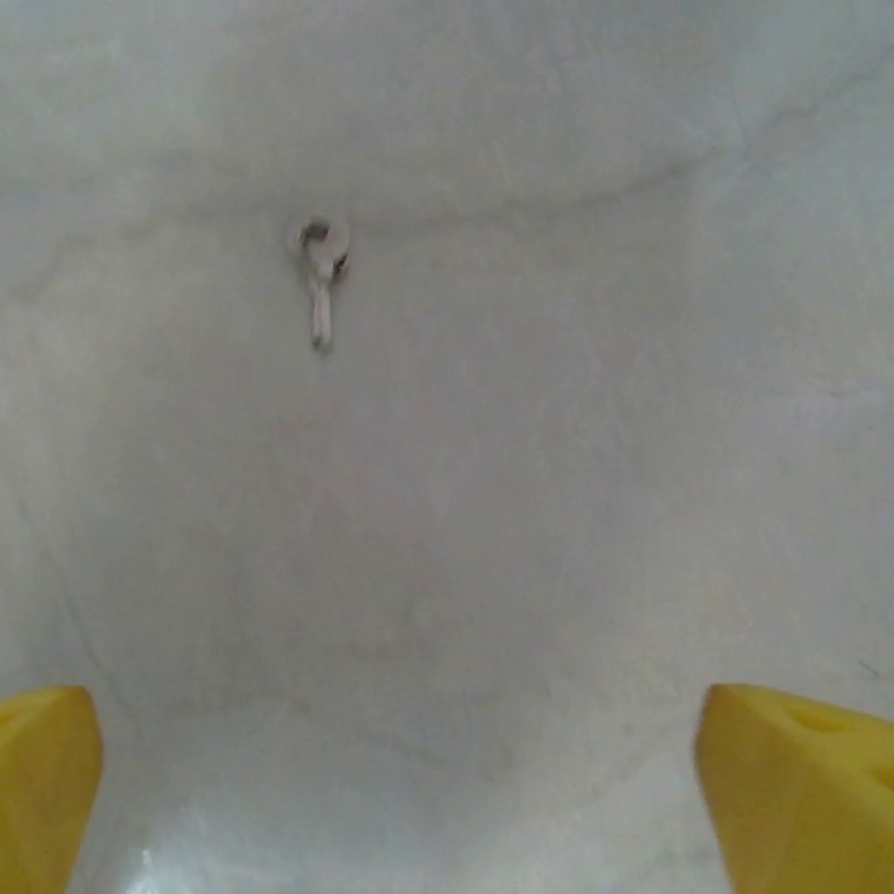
Lining the jaws up with the key at x=319, y=280 requires a translation of 2 cm to the left and 3 cm up.
Moving straight along its axis, the tool tip reaches the level of the key at x=319, y=280 after 11 cm.
